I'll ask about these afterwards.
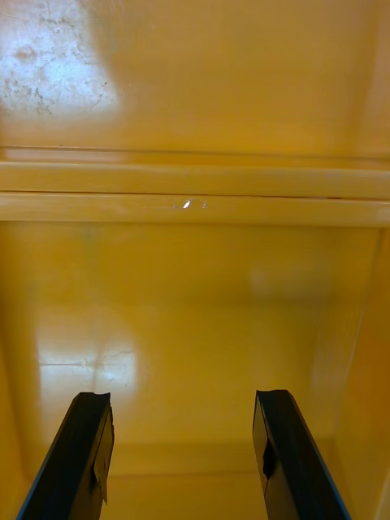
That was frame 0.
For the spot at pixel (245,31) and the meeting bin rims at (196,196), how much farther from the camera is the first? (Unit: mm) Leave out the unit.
32
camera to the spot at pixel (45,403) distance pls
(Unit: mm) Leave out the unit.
283
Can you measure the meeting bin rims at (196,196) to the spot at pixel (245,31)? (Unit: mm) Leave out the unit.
119
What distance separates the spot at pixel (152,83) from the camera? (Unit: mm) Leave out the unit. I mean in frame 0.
206
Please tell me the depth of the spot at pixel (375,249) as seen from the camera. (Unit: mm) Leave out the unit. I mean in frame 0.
249
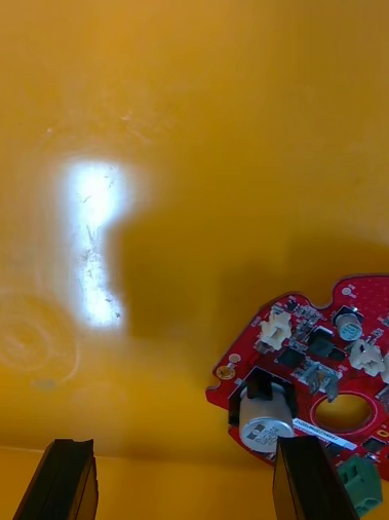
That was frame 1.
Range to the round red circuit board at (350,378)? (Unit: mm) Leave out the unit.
124
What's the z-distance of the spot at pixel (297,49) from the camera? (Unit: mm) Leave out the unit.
102
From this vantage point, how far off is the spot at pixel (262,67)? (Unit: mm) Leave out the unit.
104
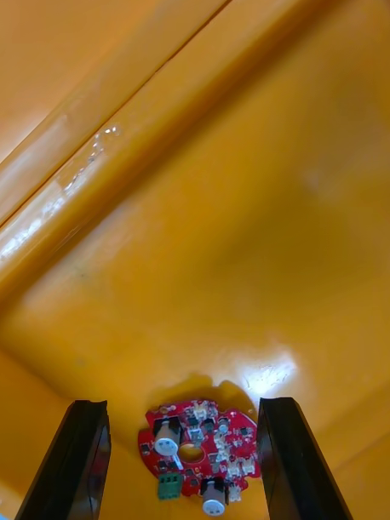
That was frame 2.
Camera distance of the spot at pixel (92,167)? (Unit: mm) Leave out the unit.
124
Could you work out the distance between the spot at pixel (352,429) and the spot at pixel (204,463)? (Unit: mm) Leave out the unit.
114
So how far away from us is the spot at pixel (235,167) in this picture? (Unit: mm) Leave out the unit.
190
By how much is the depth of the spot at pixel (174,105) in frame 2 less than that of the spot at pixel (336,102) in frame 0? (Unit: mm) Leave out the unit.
94
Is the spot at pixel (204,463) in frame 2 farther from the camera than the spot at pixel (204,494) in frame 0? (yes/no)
No
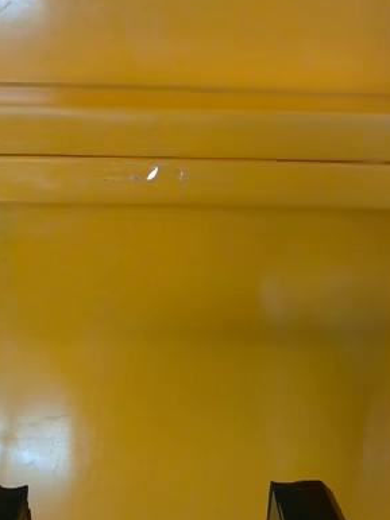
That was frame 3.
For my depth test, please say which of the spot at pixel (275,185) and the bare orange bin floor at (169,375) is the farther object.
bare orange bin floor at (169,375)
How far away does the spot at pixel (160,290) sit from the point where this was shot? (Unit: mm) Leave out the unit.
250
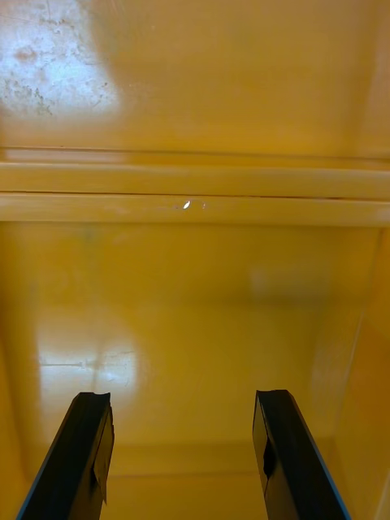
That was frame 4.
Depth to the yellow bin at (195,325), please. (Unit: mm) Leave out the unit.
263
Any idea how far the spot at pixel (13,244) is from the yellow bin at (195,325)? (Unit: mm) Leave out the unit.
153
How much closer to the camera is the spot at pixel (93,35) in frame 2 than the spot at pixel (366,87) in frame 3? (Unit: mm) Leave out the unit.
66
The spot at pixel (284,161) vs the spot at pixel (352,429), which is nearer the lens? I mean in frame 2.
spot at pixel (284,161)
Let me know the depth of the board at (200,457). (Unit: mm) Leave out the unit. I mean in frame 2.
244
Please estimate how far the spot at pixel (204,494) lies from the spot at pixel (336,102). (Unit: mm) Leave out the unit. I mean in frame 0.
364
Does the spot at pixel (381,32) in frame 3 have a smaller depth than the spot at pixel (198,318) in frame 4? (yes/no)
Yes
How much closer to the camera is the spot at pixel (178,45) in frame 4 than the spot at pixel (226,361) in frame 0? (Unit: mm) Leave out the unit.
77
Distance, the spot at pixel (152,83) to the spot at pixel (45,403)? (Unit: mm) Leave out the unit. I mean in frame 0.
277
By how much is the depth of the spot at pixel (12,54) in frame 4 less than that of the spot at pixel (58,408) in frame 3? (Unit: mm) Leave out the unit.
68
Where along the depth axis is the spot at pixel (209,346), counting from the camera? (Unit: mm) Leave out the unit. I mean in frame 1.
135
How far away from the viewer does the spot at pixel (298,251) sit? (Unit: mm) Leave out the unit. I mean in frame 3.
252
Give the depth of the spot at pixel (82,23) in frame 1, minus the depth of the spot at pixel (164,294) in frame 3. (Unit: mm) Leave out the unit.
-149
